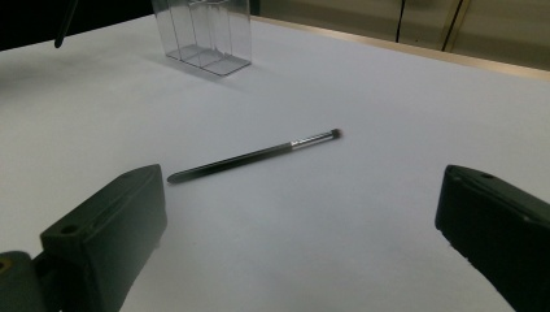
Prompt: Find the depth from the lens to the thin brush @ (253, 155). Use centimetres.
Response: 23.6 centimetres

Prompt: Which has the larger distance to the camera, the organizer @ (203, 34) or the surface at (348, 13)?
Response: the surface at (348, 13)

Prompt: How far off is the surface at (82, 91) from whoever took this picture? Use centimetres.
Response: 33.3 centimetres

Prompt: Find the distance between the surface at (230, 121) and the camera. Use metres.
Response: 0.281 metres

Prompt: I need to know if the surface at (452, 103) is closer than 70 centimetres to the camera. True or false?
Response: true

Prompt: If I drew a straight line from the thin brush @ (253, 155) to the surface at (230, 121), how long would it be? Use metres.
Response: 0.062 metres

